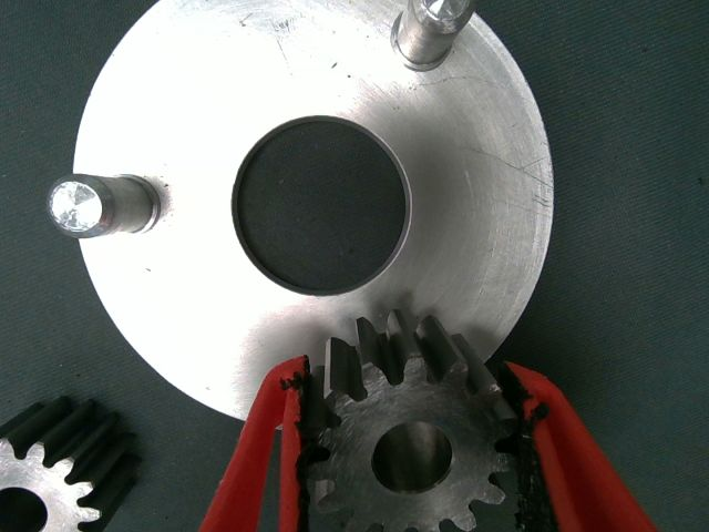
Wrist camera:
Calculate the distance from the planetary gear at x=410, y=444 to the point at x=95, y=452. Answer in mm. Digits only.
94
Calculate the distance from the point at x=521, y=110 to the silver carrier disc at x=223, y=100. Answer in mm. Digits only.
81
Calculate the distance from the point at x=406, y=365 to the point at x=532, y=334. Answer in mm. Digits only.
74
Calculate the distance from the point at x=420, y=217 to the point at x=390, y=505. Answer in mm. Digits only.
73
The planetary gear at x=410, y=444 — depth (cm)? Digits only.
8.5
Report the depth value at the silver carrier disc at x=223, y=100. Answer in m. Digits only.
0.113
